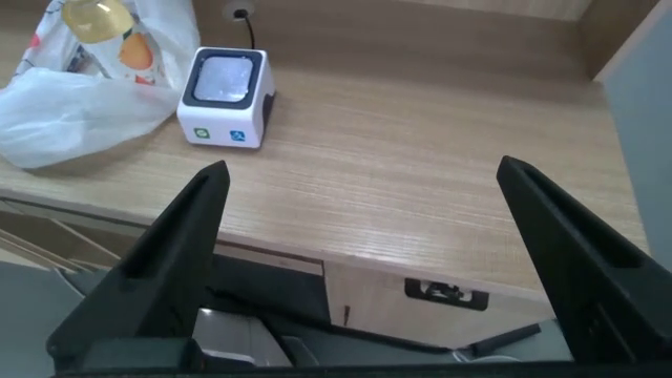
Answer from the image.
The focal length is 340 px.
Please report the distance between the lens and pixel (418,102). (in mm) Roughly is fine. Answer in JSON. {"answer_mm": 480}
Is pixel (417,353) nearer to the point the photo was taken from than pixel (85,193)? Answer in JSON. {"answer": false}
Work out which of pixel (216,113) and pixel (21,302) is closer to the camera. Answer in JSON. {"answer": "pixel (216,113)"}
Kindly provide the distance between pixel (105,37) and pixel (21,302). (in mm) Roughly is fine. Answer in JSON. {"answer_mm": 1099}
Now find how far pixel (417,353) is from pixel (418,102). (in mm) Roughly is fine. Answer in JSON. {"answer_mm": 765}
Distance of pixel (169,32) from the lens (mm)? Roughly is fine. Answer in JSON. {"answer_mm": 467}
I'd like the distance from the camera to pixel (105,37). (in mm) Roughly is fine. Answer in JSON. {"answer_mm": 364}
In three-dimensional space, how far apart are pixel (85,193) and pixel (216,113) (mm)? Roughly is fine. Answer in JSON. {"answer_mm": 179}
